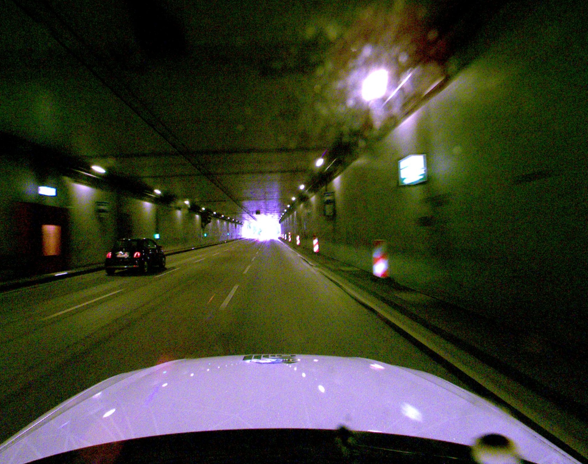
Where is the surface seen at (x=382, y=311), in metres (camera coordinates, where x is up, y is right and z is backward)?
(-1.52, 1.69, -6.50)

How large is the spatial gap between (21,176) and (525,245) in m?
14.9

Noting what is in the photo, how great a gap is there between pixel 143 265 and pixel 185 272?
1.72 meters

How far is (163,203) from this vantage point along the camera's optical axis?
27324mm

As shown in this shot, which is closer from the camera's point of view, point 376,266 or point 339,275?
point 376,266

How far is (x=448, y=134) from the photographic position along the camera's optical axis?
638cm

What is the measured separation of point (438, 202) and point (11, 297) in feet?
34.7

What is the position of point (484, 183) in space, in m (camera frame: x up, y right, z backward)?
(0.76, 2.98, -5.43)

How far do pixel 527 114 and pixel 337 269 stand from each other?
872 centimetres

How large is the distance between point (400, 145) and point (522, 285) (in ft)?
15.9

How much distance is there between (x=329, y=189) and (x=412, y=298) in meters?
12.0

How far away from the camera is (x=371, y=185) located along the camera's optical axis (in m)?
10.9

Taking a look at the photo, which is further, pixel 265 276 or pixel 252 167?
pixel 252 167

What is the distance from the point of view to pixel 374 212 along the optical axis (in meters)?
10.8

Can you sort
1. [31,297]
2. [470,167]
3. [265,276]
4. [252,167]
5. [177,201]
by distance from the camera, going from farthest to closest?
[177,201], [252,167], [265,276], [31,297], [470,167]

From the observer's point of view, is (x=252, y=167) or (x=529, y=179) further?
(x=252, y=167)

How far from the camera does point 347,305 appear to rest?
6984mm

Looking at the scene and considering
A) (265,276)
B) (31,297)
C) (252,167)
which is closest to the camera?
(31,297)

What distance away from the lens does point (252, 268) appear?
14.6 meters

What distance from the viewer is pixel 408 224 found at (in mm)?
8235

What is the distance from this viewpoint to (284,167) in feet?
59.4

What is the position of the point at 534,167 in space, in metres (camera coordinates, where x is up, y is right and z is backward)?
(0.81, 3.04, -4.43)

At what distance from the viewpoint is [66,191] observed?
13584mm
